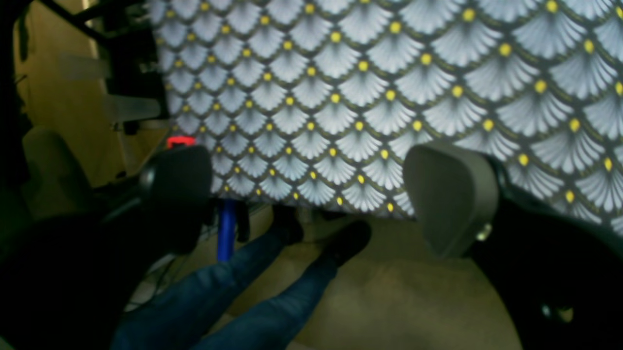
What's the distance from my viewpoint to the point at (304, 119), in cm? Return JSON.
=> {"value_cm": 20.7}
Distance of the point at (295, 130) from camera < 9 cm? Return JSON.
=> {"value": false}
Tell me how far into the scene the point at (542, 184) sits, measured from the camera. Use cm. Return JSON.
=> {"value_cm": 15.1}
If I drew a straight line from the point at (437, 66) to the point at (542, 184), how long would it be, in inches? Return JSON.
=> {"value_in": 3.6}
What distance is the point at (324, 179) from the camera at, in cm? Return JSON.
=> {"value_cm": 21.2}
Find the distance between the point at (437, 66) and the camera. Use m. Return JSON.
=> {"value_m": 0.160}
